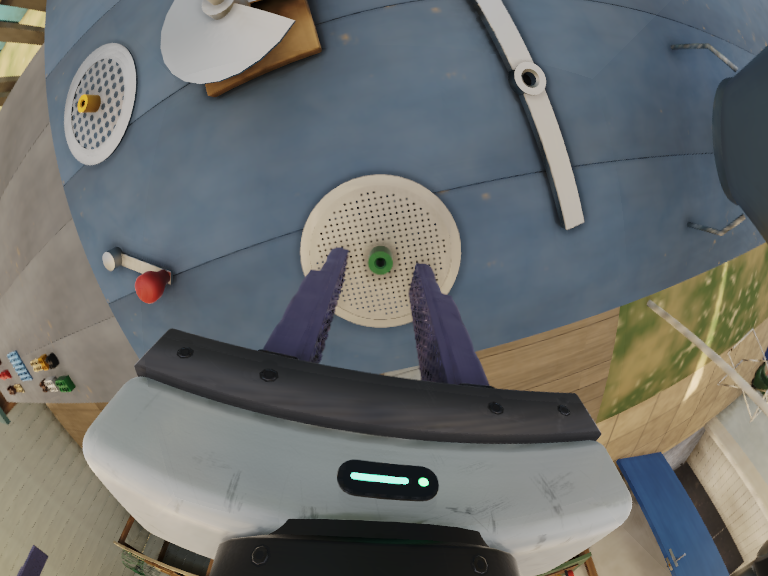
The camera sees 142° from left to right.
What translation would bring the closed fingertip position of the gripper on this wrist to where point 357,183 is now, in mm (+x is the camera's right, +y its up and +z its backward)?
(-16, 64, -4)

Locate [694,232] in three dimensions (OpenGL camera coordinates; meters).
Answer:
(0.353, 0.063, -0.221)

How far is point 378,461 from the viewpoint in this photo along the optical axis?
53mm

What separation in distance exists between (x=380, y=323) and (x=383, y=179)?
0.386 ft

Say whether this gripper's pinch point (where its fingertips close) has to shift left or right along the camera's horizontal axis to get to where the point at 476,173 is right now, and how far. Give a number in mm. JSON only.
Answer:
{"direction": "right", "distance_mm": 71}

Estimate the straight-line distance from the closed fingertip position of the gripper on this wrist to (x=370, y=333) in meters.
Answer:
0.08

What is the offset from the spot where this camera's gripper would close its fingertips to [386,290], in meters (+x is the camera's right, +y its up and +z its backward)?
(0.005, -0.013, -0.040)

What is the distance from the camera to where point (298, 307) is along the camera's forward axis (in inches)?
4.77

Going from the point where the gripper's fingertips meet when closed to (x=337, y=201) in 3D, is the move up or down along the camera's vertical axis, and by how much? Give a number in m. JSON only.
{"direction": "up", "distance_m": 0.052}

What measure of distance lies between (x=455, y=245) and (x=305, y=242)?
11.5cm

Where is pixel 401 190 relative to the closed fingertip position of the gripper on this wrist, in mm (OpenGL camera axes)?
(16, 60, -7)

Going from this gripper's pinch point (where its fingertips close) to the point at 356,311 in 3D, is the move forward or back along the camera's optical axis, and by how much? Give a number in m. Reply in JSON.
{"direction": "forward", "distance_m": 0.048}

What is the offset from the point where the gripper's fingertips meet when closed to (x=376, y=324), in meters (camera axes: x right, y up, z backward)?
(-0.003, -0.042, -0.052)

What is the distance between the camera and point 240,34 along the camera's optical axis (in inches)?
4.86

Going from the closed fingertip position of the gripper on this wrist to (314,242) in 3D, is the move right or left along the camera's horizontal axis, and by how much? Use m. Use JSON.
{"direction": "left", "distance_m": 0.050}

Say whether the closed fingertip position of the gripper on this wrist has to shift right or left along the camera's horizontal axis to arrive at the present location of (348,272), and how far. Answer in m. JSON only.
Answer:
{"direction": "left", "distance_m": 0.025}

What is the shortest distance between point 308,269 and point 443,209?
0.11 metres

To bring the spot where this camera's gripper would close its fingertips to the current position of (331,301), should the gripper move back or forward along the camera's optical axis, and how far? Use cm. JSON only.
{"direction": "back", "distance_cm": 6.7}

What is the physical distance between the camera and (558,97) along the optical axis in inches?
7.15

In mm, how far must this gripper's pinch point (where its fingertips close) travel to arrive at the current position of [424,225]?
52
